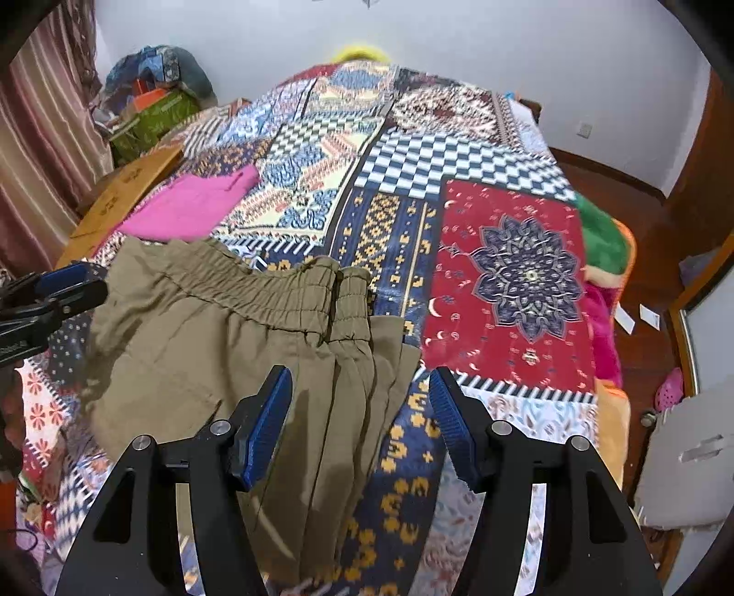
[INFO] sensor-to-pants at <207, 330> distance: 16.6 centimeters
[INFO] the surface at <425, 152> depth value: 30.0 centimeters
[INFO] the surface at <542, 211> depth (from camera): 23.9 centimeters
[INFO] farther one between the surface at <510, 434> and the surface at <446, 429>: The surface at <446, 429>
[INFO] camera range to the surface at <456, 103>: 37.1 centimeters
[INFO] the surface at <393, 424> depth value: 16.9 centimeters
[INFO] 3D dist the surface at <446, 429> to the pants at <207, 330>: 15.4 centimeters
[INFO] the surface at <345, 375> depth: 16.7 centimeters
